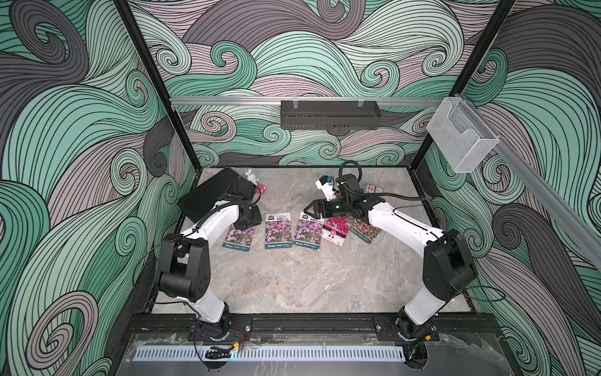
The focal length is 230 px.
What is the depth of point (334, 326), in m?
0.762
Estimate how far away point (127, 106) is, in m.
0.758
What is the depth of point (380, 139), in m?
1.153
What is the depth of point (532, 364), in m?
0.652
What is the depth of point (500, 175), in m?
0.755
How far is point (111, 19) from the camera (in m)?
0.698
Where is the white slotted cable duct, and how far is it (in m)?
(165, 354), 0.711 m
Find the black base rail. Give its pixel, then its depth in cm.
(139, 328), 75.5 cm
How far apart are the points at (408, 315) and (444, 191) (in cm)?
62.9
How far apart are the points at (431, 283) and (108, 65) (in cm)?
104.8
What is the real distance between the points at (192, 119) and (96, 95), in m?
0.430
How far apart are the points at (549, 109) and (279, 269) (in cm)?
94.9
